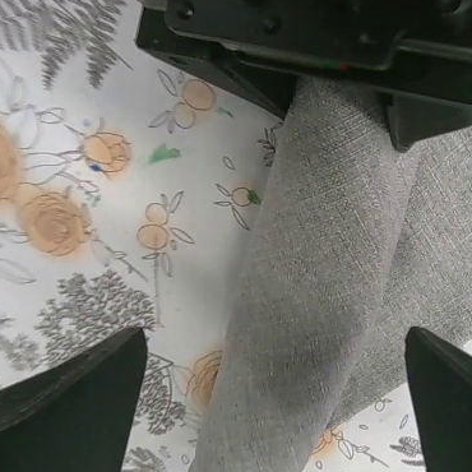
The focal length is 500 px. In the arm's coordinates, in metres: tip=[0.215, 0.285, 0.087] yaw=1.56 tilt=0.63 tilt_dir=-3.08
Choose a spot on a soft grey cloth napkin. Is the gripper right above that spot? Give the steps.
Soft grey cloth napkin: pixel (375, 244)
Spot straight below the gripper: (280, 307)
Gap right in the image ≈ 0.033 m
Gap up in the image ≈ 0.023 m
Image right, in the arm's axes = (cos(yaw), sin(yaw)) = (cos(1.56), sin(1.56)) = (0.011, 1.000)
Image up, in the arm's axes = (-sin(yaw), cos(yaw)) = (-1.000, 0.011)
Move = gap right * image right + gap up * image up = 0.033 * (0.011, 1.000) + 0.023 * (-1.000, 0.011) = (-0.023, 0.033) m
Goal = tip + move = (0.215, 0.285) + (-0.023, 0.033) = (0.192, 0.318) m
Length of the move = sqrt((-0.023)^2 + 0.033^2) = 0.040 m
Lined up (within 0.02 m)? 0.040 >= 0.02, so no
